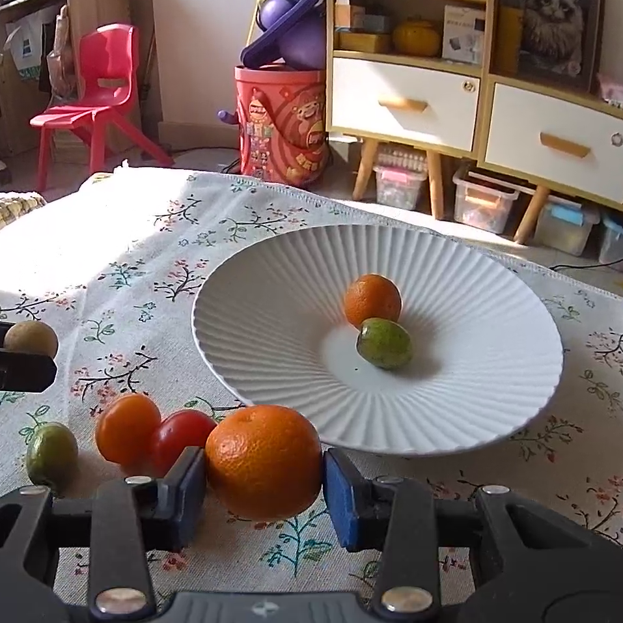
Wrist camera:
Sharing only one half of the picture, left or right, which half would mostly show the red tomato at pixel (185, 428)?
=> left
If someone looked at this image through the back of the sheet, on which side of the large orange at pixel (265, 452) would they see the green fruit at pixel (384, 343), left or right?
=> left
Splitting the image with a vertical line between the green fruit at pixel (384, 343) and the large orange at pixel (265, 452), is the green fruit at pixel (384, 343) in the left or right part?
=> right
